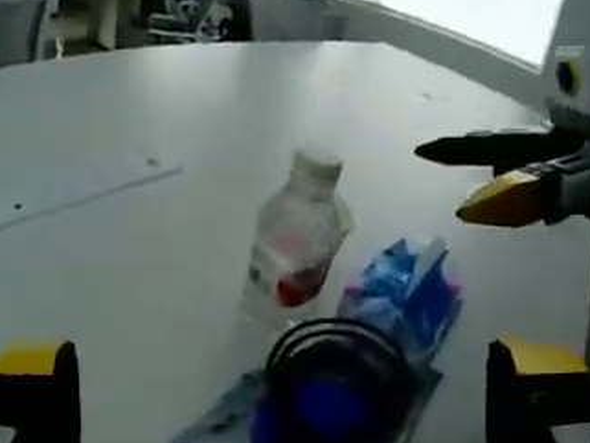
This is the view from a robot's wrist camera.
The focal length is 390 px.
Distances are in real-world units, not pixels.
The distance separating the point at (x=326, y=414) and the point at (x=311, y=32) is roughly 2.46 m.
Seen from the camera, the point at (x=311, y=32) lies at a depth of 2.31 m.
The camera depth at the point at (x=434, y=254) is 0.42 m.
The estimated depth of the point at (x=541, y=241) from the camera is 0.51 m.
The z-distance from the camera to the point at (x=460, y=230) is 0.50 m.
